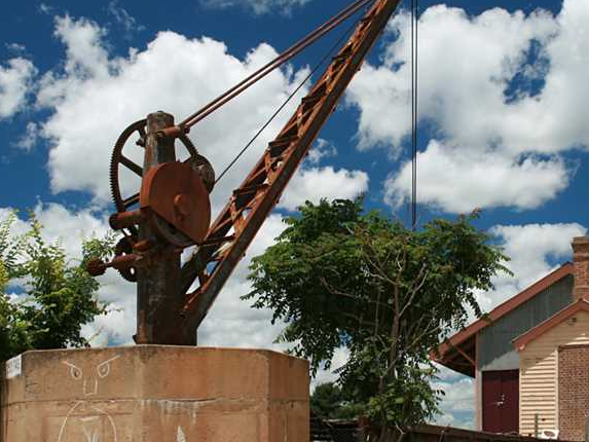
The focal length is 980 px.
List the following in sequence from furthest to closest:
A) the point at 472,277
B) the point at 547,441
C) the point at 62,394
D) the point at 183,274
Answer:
the point at 547,441 → the point at 472,277 → the point at 183,274 → the point at 62,394

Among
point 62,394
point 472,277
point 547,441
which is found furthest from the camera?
point 547,441

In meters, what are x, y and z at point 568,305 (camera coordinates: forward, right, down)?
(29.22, 8.27, 2.56)

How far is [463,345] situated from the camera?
31730mm

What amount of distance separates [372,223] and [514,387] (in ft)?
43.2

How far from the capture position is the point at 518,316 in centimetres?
3164

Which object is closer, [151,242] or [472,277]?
[151,242]

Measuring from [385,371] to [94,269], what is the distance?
19.8ft

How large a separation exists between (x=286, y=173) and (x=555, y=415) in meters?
15.3

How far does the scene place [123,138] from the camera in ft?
41.4

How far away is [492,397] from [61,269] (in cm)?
1930

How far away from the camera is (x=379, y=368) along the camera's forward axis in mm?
17027

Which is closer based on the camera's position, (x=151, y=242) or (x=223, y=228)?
(x=151, y=242)

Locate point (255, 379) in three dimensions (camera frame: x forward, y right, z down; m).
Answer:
(11.24, -0.44, 1.81)

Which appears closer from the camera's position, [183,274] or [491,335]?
[183,274]

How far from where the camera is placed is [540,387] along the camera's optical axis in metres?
28.4

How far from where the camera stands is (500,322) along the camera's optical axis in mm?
31595

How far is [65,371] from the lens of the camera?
11230mm

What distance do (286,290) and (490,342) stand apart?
13.8 meters

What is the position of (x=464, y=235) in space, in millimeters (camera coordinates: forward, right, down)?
(17679, 3079, 271)

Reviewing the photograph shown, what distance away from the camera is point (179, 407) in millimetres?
10851

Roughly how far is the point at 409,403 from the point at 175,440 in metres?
6.61

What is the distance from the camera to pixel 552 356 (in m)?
28.3
